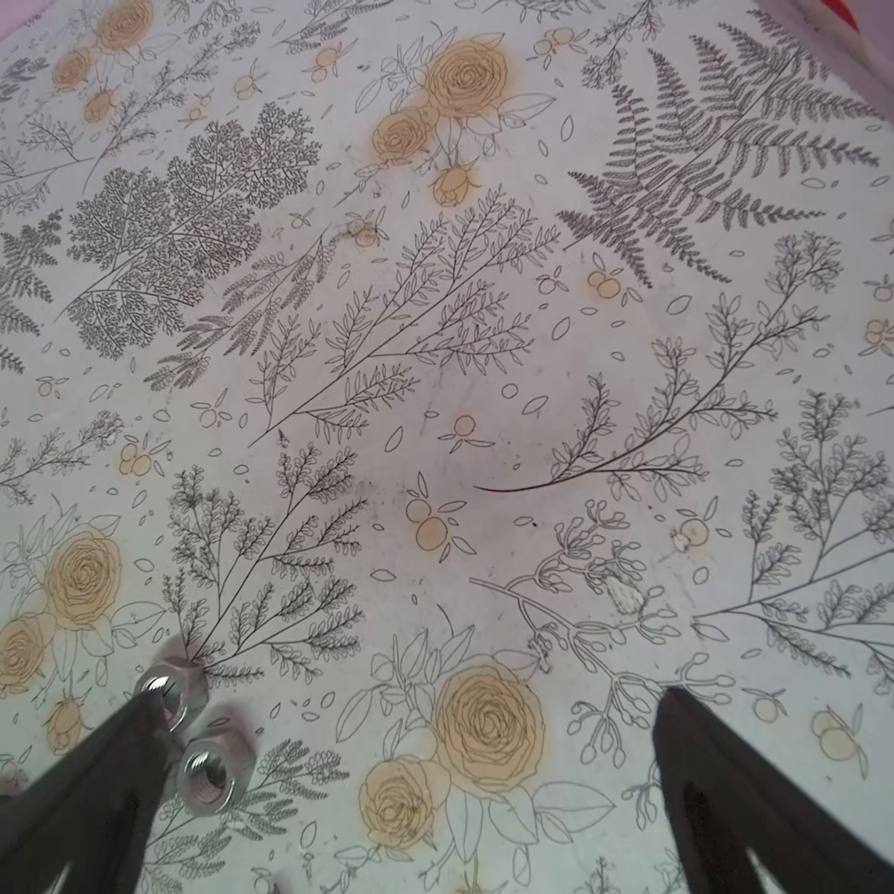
I need to point straight at the silver nut located at column 218, row 761. How much left/right, how much up/down? 7.4 cm to the left; 10.1 cm down
If we only count the gripper's forward direction, how far is the silver nut located at column 218, row 761 from the fingertips? 5.7 cm
